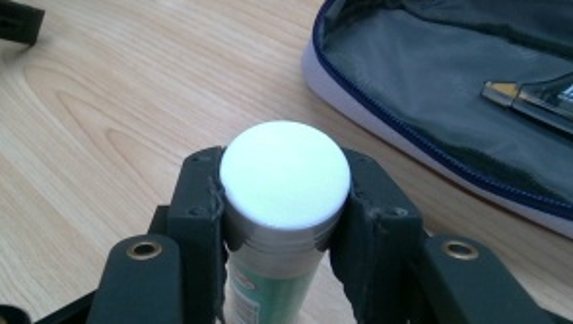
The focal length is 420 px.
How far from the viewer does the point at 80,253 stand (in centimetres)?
17.8

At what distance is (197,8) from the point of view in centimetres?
27.6

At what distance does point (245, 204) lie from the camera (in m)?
0.081

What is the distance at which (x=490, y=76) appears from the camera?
0.219 metres

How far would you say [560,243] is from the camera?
0.176 m

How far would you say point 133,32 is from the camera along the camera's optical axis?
0.869ft

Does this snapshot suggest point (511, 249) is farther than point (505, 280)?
Yes

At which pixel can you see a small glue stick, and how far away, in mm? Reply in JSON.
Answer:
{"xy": [280, 216], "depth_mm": 80}

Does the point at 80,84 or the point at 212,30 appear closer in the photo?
the point at 80,84

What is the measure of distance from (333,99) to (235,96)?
0.197 feet

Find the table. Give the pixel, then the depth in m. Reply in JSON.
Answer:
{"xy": [74, 119], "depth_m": 0.224}

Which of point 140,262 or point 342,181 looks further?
point 342,181

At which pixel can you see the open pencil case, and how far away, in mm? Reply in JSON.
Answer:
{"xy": [453, 90], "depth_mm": 213}

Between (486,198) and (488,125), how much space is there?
3.5cm

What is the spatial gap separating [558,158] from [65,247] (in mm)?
216

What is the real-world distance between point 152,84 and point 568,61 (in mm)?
216

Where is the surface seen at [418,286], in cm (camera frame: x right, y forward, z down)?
(2.2, 7.6, 2.1)

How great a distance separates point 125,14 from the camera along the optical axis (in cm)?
27.6

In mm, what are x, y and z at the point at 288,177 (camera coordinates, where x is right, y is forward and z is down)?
(0, 86, 3)

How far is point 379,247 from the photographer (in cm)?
7.7
